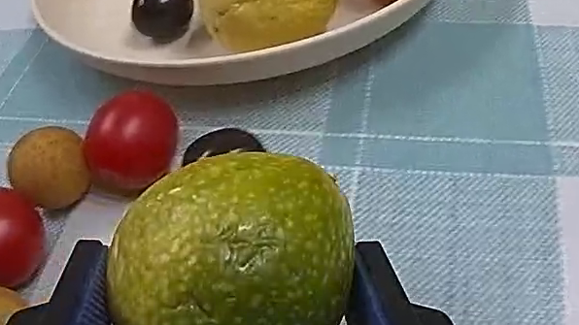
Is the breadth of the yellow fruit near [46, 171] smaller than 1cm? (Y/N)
N
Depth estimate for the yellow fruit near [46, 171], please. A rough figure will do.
roughly 18cm
